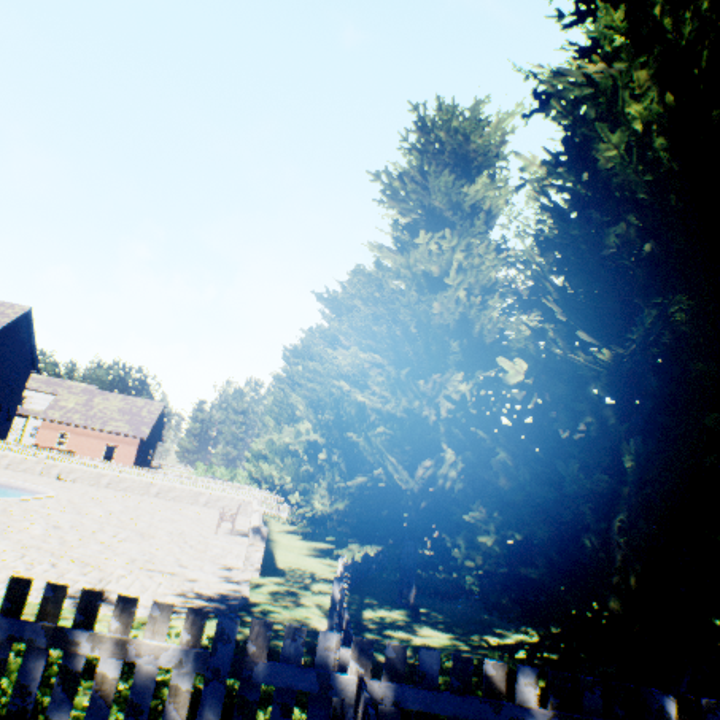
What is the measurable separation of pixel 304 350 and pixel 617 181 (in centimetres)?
2997

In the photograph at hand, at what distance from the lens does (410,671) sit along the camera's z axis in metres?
7.69

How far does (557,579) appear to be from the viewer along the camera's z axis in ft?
17.1

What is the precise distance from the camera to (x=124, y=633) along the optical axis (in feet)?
9.74

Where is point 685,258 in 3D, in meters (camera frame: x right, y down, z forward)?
(3.75, -1.21, 6.18)

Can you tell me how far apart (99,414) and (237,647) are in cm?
5366

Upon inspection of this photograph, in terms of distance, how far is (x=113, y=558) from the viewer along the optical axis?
34.2 feet

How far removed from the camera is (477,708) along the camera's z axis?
326 centimetres

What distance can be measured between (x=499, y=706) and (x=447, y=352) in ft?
29.6

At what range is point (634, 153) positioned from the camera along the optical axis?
18.5ft

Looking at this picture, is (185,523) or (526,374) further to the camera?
(185,523)

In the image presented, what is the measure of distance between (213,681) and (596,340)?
17.7ft

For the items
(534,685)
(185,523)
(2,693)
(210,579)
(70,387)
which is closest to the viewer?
(534,685)

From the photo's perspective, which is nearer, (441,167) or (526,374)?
(526,374)

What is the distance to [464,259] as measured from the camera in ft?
41.3

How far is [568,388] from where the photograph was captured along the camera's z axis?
229 inches

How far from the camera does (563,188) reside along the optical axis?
7034 mm

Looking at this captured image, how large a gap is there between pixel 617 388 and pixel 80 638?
5.47 metres

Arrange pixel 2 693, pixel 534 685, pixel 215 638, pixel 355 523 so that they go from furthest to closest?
pixel 355 523 > pixel 2 693 > pixel 534 685 > pixel 215 638

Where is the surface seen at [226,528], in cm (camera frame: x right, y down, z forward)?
(-503, 619, 1922)

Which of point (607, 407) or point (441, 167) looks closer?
point (607, 407)

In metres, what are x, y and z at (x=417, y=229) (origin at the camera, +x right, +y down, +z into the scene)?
(1.53, -3.60, 13.80)

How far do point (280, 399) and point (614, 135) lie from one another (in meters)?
28.7
